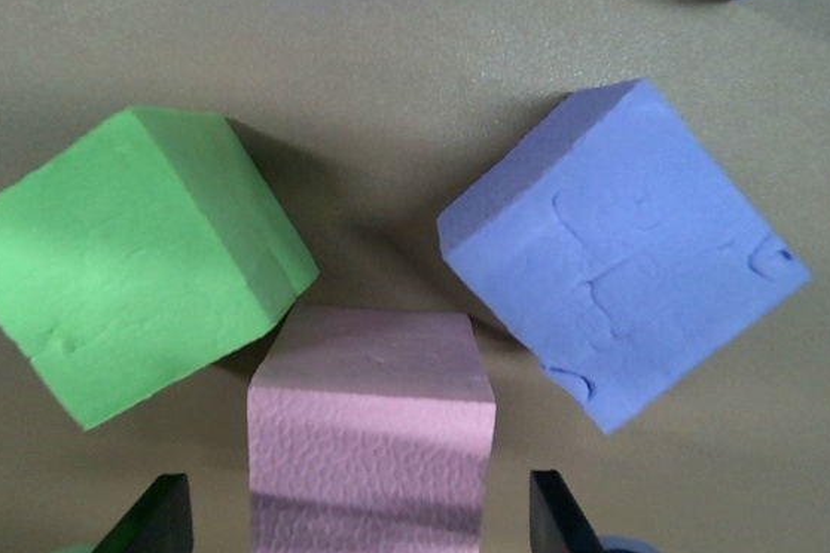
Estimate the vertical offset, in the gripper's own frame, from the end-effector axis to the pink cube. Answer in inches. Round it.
1 in up
